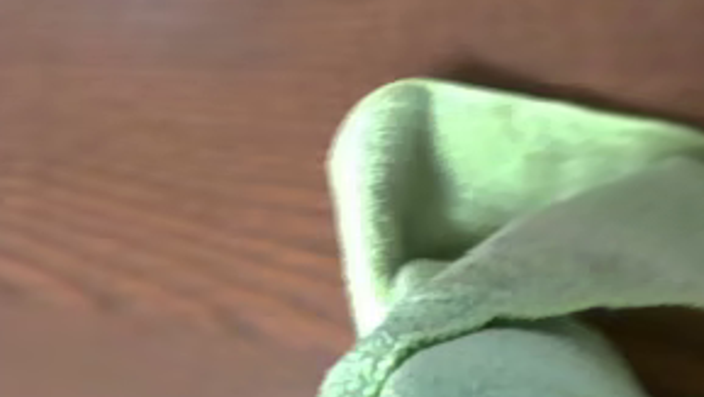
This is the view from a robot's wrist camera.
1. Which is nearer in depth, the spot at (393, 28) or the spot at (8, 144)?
The spot at (393, 28).
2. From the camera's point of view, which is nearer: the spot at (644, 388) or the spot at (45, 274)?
The spot at (644, 388).
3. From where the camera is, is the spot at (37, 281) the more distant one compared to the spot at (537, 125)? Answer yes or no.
Yes.
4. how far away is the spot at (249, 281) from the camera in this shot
383 millimetres.
